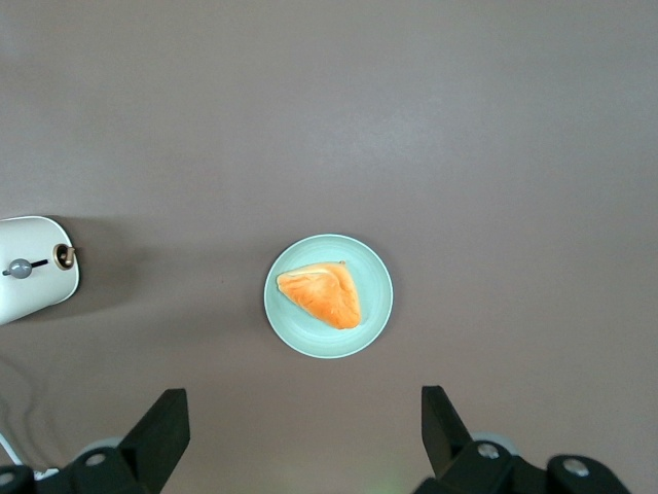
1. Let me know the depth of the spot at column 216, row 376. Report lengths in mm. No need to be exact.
652 mm.
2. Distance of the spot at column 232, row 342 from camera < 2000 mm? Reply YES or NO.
YES.
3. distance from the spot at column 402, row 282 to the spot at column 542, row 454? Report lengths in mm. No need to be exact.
411 mm.
